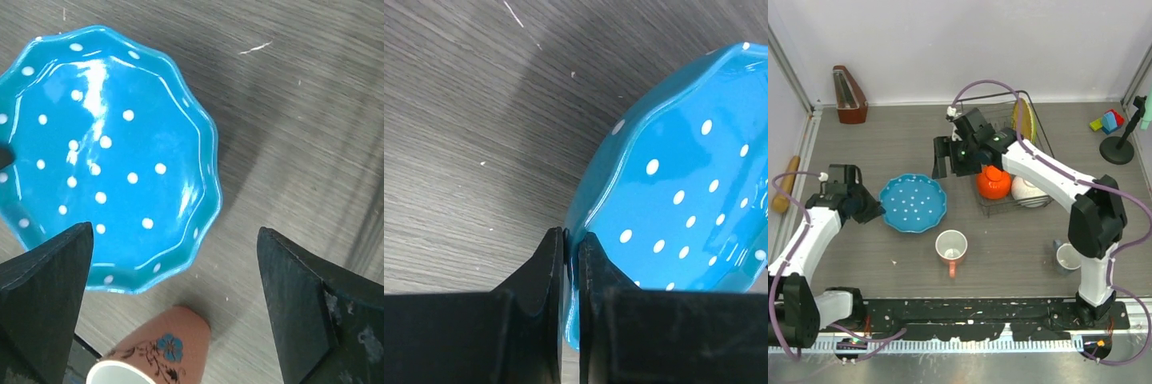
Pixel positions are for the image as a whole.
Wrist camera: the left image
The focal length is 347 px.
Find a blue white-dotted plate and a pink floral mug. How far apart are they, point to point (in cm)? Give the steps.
Blue white-dotted plate: at (102, 160), depth ≈ 26.2 cm
Pink floral mug: at (159, 356), depth ≈ 26.1 cm
Difference across the image ≈ 15.4 cm
Depth difference = 26.2 - 26.1 = 0.1 cm
Distance = sqrt(difference across the image^2 + depth difference^2) = sqrt(15.4^2 + 0.1^2) = 15.4 cm
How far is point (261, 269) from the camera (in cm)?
14.0
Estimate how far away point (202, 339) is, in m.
0.31
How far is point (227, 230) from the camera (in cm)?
30.2
